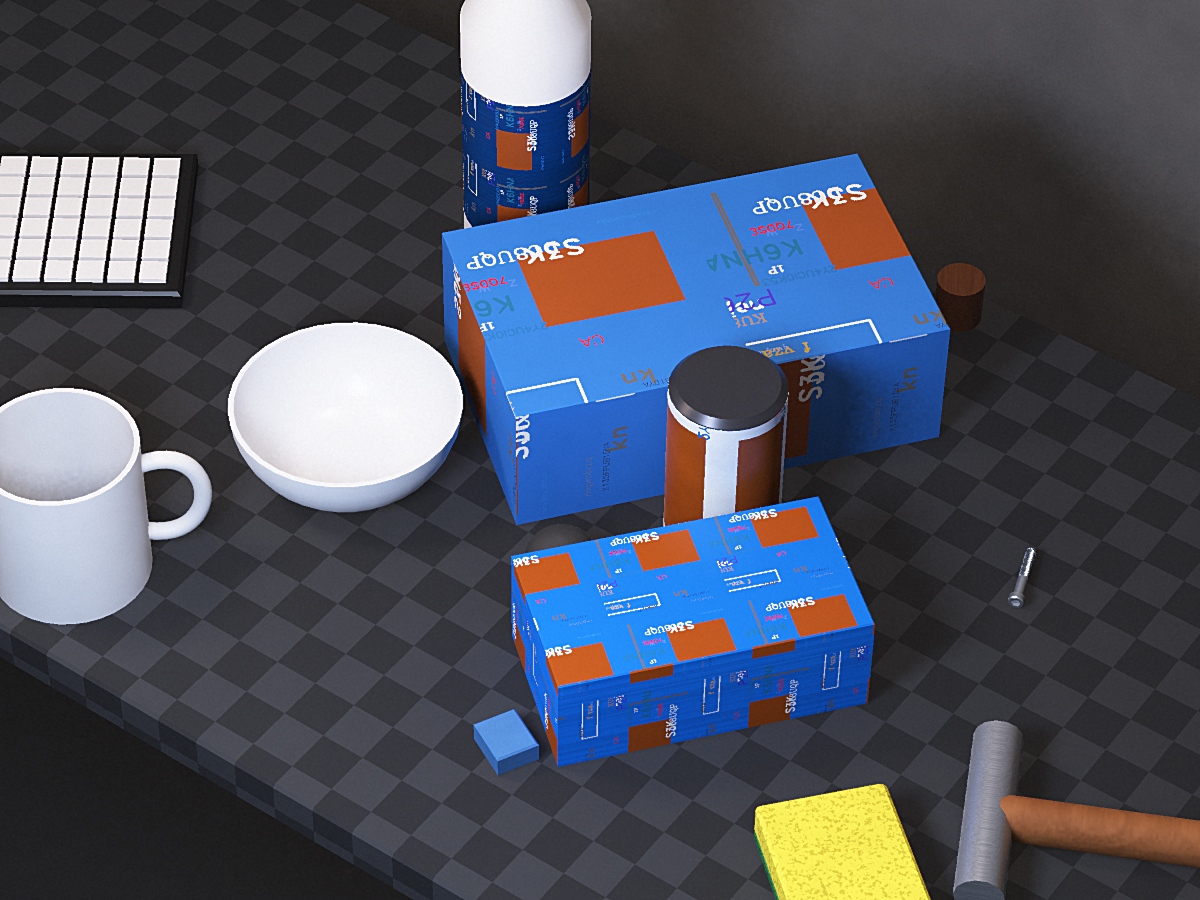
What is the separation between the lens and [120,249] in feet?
7.53

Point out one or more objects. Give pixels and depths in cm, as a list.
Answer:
- cylinder (960, 295): 225.6 cm
- box (690, 630): 201.6 cm

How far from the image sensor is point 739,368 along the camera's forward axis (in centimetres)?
207.7

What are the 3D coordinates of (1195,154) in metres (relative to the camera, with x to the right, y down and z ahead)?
(0.382, -0.190, 2.429)

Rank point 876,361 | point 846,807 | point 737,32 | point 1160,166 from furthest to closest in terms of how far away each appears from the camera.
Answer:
point 737,32, point 1160,166, point 876,361, point 846,807

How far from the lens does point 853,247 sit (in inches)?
86.50

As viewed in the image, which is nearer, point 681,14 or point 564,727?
point 564,727

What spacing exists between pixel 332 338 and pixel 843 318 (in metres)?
0.30

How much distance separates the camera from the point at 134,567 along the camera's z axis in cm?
210.3

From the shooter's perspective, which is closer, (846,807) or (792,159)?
(846,807)

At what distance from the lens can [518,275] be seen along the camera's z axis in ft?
7.14

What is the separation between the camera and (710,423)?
6.726ft

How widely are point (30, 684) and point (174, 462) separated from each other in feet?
3.02

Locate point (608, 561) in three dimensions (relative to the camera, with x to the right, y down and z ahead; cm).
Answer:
(0.5, 6.0, 205.1)

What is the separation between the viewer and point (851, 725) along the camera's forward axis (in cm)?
205.7

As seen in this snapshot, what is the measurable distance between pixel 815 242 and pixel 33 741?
0.97m

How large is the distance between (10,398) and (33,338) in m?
0.05

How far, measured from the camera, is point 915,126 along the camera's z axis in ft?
8.43
